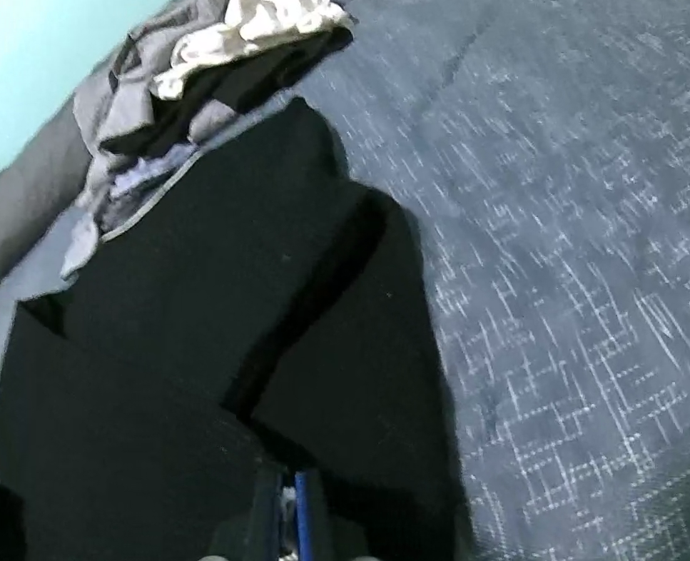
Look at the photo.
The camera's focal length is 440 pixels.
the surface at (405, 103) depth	299mm
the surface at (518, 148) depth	213mm
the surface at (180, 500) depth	170mm
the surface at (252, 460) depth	163mm
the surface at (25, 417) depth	295mm
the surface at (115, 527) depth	182mm
